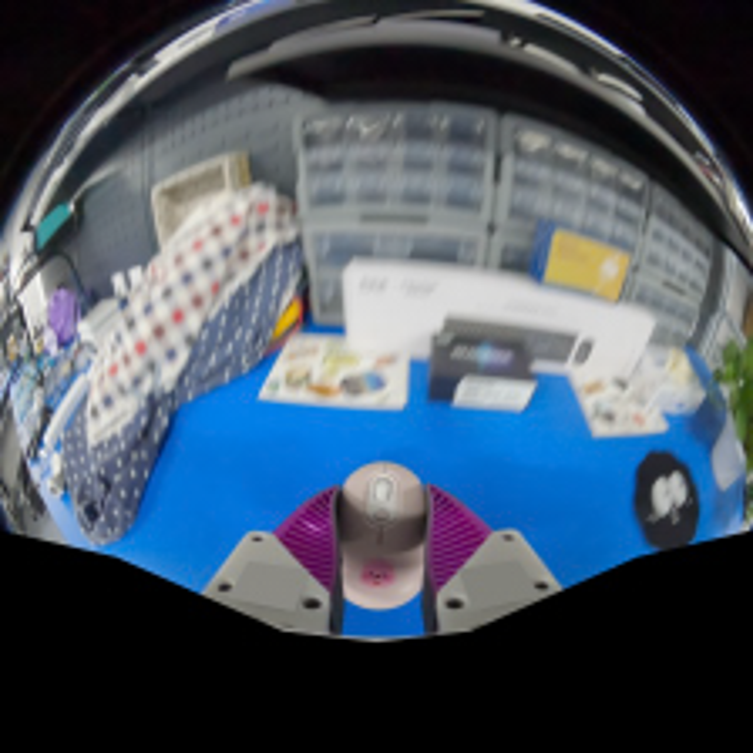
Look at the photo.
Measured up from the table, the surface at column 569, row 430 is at 0 centimetres.
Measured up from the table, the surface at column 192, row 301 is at 14 centimetres.
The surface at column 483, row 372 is 5 centimetres above the table.
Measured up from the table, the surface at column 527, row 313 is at 10 centimetres.
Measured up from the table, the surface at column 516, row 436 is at 0 centimetres.
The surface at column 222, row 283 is 14 centimetres above the table.
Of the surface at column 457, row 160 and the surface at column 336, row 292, the surface at column 457, row 160 is higher.
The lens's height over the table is 29 centimetres.
